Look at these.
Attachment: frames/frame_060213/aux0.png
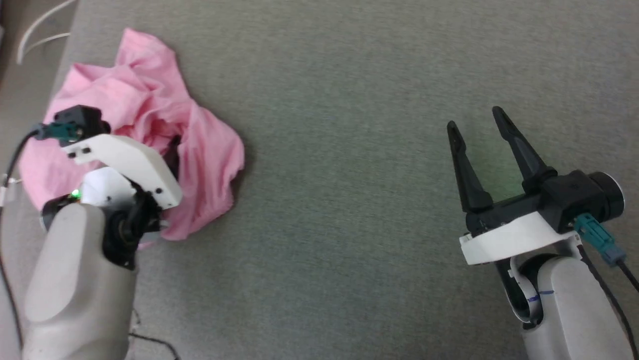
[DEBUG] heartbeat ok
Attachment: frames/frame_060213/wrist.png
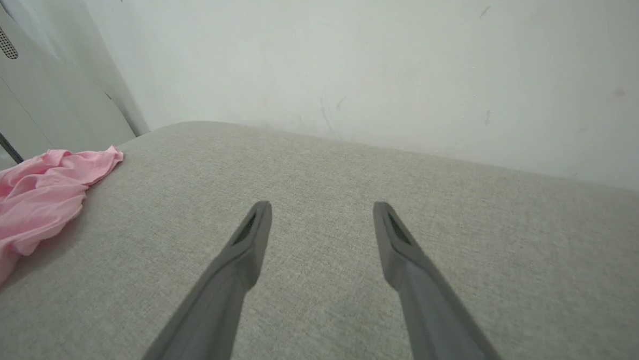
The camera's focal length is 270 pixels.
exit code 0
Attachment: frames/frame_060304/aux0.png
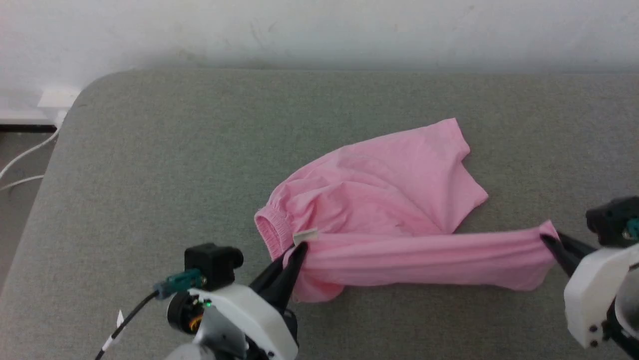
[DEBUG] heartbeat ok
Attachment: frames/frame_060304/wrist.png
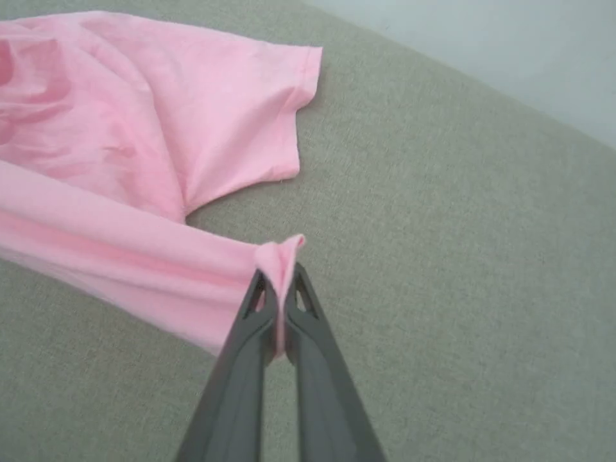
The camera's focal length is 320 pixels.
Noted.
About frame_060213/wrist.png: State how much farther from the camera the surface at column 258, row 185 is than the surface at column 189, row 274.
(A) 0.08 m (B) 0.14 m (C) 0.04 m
(A)
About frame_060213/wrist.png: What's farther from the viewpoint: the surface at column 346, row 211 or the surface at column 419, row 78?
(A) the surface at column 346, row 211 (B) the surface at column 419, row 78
(B)
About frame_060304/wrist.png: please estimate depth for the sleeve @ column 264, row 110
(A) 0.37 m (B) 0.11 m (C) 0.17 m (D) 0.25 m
(D)
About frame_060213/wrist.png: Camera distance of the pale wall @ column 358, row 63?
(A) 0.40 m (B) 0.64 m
(A)
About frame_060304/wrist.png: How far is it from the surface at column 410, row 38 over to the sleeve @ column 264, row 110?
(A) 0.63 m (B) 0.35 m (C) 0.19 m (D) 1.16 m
(B)
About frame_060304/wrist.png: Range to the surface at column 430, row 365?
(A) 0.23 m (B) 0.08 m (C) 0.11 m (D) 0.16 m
(A)
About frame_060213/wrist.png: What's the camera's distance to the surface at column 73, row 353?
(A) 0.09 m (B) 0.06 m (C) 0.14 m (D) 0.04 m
(C)
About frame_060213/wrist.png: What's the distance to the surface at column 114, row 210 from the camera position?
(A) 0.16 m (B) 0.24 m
(B)
